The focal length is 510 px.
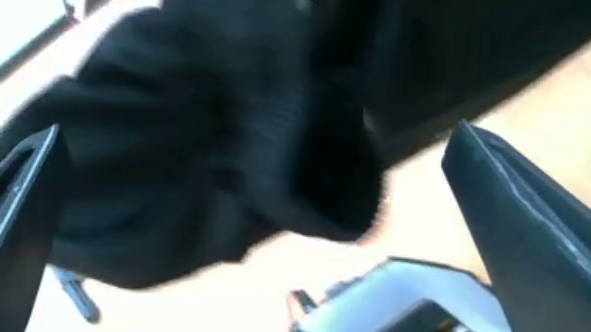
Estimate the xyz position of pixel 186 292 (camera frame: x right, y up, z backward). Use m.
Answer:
(-0.282, -0.323, -1.280)

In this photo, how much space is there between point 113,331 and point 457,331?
2.685 feet

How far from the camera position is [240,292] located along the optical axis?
1.289 m

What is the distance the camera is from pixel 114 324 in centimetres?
126.5

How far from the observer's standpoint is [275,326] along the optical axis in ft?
4.152

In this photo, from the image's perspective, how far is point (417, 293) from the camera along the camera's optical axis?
1.023 m

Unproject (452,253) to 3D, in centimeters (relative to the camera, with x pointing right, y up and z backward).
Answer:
(37.9, -21.4, -132.0)

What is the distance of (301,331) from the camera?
1.048m

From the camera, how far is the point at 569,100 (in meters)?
1.395

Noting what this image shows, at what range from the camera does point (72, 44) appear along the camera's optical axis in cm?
141.1

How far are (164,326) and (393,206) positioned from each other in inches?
25.84

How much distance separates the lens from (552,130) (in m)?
1.375

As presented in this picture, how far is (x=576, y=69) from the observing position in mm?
1416

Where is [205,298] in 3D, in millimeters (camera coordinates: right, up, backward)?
(-234, -338, -1285)
